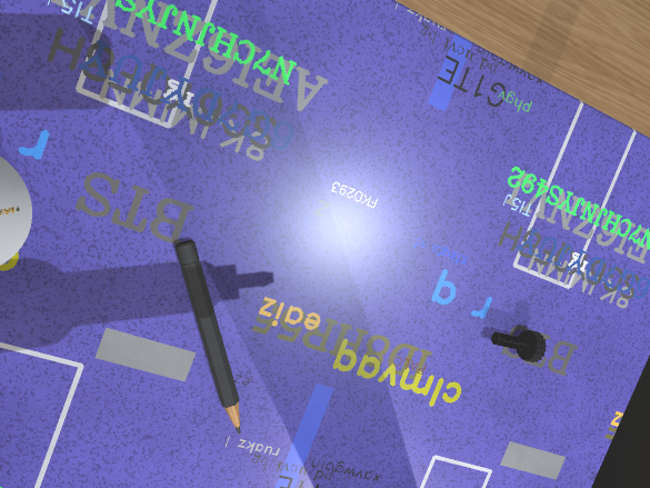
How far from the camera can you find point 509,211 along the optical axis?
28.5 cm

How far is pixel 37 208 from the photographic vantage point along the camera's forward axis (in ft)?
0.746

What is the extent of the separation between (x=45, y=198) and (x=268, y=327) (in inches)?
5.13

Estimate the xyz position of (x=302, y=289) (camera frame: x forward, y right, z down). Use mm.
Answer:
(264, -13, 26)

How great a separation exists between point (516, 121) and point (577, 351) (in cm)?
15.9

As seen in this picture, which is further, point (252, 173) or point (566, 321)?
point (566, 321)

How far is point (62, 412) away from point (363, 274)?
0.579ft

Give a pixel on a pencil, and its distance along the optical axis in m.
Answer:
[209, 329], 0.246 m

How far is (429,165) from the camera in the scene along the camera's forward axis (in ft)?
0.881

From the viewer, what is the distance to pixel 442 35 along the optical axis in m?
0.258

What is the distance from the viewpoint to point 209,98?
23.7cm

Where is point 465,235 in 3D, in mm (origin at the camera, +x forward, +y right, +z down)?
(281, 84, -5)

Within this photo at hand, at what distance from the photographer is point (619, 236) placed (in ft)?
1.002

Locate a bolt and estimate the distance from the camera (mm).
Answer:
(523, 342), 287 mm

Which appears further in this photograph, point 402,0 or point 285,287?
point 402,0

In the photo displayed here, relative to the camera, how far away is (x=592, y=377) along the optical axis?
0.319 meters

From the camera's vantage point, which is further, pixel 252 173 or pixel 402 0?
pixel 402 0

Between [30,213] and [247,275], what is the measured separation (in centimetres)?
10.9

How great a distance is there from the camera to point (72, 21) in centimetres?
21.8
